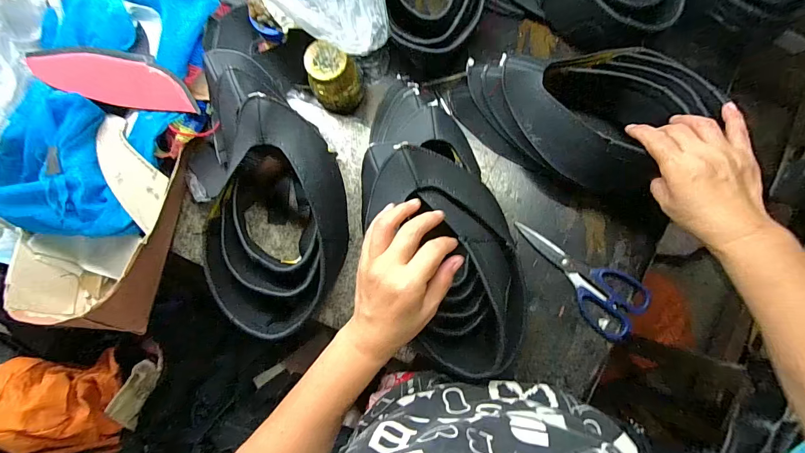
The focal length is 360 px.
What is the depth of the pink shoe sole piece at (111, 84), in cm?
45.2
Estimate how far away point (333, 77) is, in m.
0.451
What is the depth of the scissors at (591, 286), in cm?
47.2
